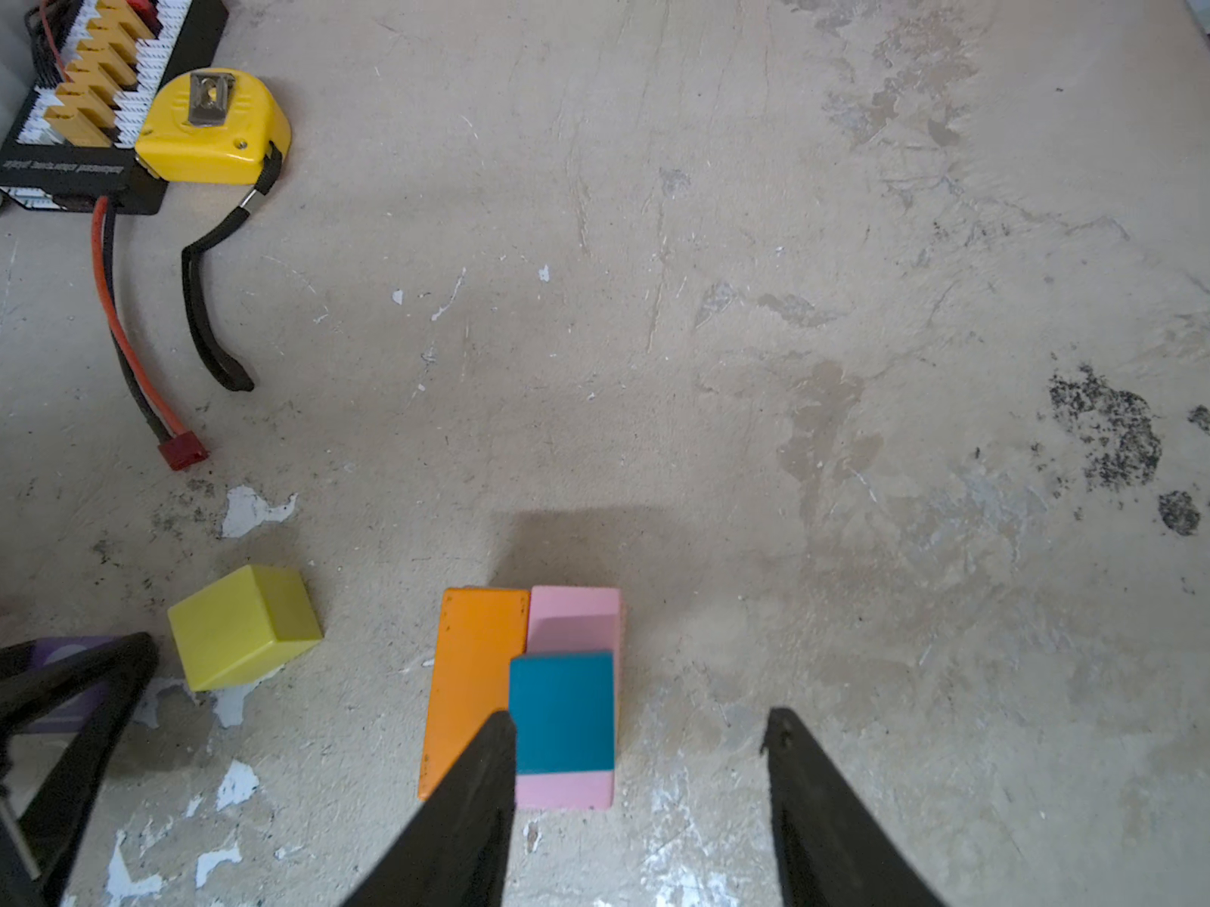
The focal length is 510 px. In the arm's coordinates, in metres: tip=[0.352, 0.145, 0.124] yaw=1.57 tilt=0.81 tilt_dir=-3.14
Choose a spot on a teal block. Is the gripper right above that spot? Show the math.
Teal block: pixel (563, 688)
Where the gripper would land: (635, 690)
Gap right in the image ≈ -0.020 m
Gap up in the image ≈ 0.005 m
Image right, in the arm's axes = (cos(yaw), sin(yaw)) = (cos(1.57), sin(1.57)) = (0.001, 1.000)
Image up, in the arm's axes = (-sin(yaw), cos(yaw)) = (-1.000, 0.001)
Move = gap right × image right + gap up × image up = -0.020 × (0.001, 1.000) + 0.005 × (-1.000, 0.001) = (-0.005, -0.020) m
Target = tip + move = (0.352, 0.145) + (-0.005, -0.020) = (0.347, 0.125) m
Distance to move = √((-0.005)² + (-0.020)²) = 0.021 m
Lined up (within 0.02 m)? 0.021 ≥ 0.02, so no
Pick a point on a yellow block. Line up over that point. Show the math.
Yellow block: pixel (245, 625)
Where the gripper would land: (635, 690)
Gap right in the image ≈ -0.135 m
Gap up in the image ≈ 0.023 m
Image right, in the arm's axes = (cos(yaw), sin(yaw)) = (cos(1.57), sin(1.57)) = (0.001, 1.000)
Image up, in the arm's axes = (-sin(yaw), cos(yaw)) = (-1.000, 0.001)
Move = gap right × image right + gap up × image up = -0.135 × (0.001, 1.000) + 0.023 × (-1.000, 0.001) = (-0.023, -0.135) m
Target = tip + move = (0.352, 0.145) + (-0.023, -0.135) = (0.329, 0.010) m
Distance to move = √((-0.023)² + (-0.135)²) = 0.137 m
Lined up before the move (within 0.02 m)? 0.137 ≥ 0.02, so no
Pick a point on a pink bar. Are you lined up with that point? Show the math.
Pink bar: pixel (568, 788)
Where the gripper would land: (635, 690)
Gap right in the image ≈ -0.020 m
Gap up in the image ≈ -0.022 m
Image right, in the arm's axes = (cos(yaw), sin(yaw)) = (cos(1.57), sin(1.57)) = (0.001, 1.000)
Image up, in the arm's axes = (-sin(yaw), cos(yaw)) = (-1.000, 0.001)
Move = gap right × image right + gap up × image up = -0.020 × (0.001, 1.000) + (-0.022) × (-1.000, 0.001) = (0.022, -0.020) m
Target = tip + move = (0.352, 0.145) + (0.022, -0.020) = (0.374, 0.125) m
Distance to move = √(0.022² + (-0.020)²) = 0.030 m
Lined up (within 0.02 m)? 0.030 ≥ 0.02, so no
